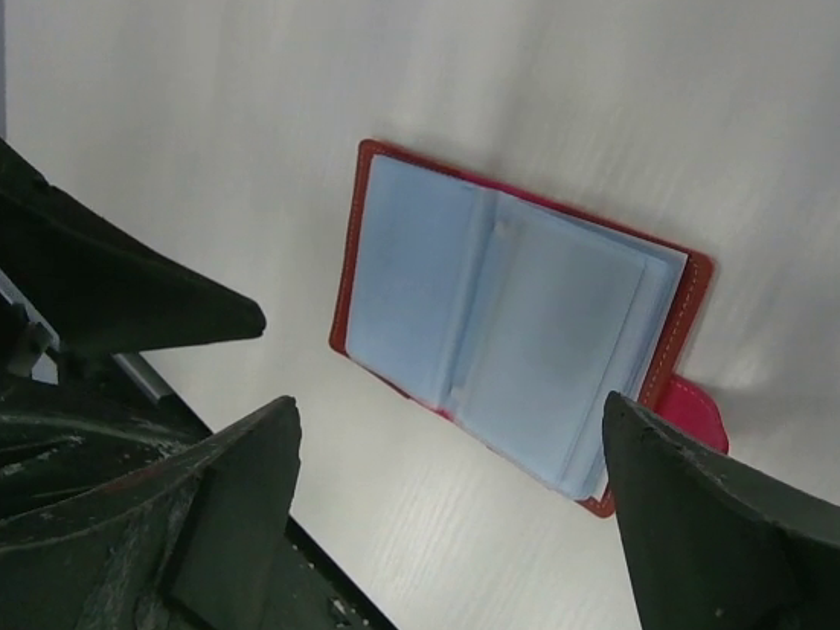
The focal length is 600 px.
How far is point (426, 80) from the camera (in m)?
0.24
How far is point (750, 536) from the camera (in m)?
0.07
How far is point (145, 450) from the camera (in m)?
0.17
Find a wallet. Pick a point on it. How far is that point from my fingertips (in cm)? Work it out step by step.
Where the fingertips would meet: pixel (452, 408), depth ≈ 14.9 cm
Wallet: pixel (503, 305), depth ≈ 22.9 cm
Ahead = object depth - fingertip depth = 22.9 - 14.9 = 8.0 cm
Right of the fingertips ≈ 1.7 cm
Down from the fingertips ≈ -2.8 cm
Straight-line distance = sqrt(ahead^2 + right^2 + down^2) = sqrt(8.0^2 + 1.7^2 + (-2.8)^2) = 8.6 cm
